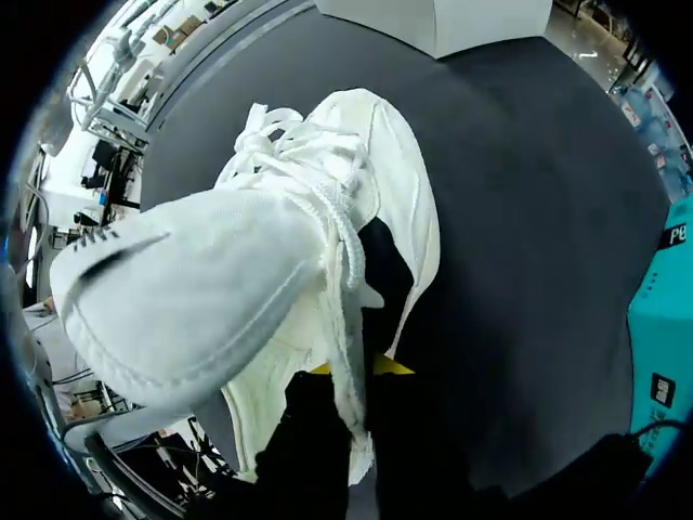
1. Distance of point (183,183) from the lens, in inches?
The camera is 12.1 inches from point (183,183).
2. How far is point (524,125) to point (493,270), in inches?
Somewhere around 6.8 inches.
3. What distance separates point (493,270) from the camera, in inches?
Somewhere near 7.0 inches.
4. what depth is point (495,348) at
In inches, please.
6.8 inches or so.
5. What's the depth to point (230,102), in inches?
About 11.5 inches.
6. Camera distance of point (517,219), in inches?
It's roughly 6.8 inches from the lens.
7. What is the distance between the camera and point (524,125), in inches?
Approximately 6.6 inches.
